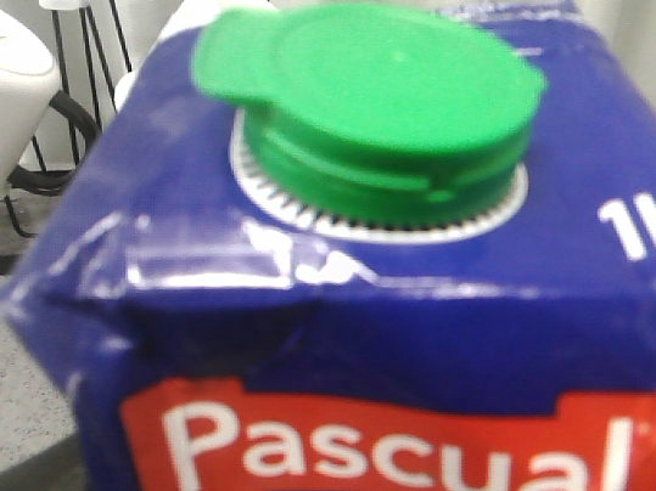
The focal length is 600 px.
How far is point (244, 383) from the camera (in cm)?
5.3
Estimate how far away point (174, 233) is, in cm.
5.2
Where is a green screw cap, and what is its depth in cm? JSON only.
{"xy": [391, 114], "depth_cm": 5.2}
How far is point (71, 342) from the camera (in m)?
0.051
